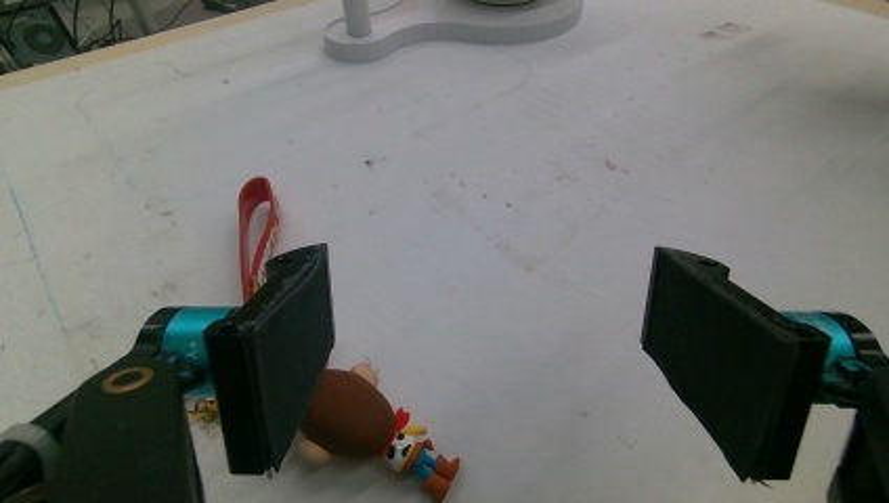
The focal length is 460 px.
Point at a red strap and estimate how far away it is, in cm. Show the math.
Pixel: (256, 193)
Edges: (240, 237), (275, 237)
Size in pixels = 275 - 240 = 35 px
Actual size ≈ 1.8 cm
Depth = focal length * actual size / size in pixels = 460 * 1.8 / 35 = 23.7 cm
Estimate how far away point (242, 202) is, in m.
0.231
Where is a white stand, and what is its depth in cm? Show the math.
Pixel: (361, 36)
Edges: (328, 31), (567, 31)
Size in pixels = 567 - 328 = 239 px
Actual size ≈ 20.2 cm
Depth = focal length * actual size / size in pixels = 460 * 20.2 / 239 = 38.9 cm
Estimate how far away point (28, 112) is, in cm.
31.1
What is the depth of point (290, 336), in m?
0.080
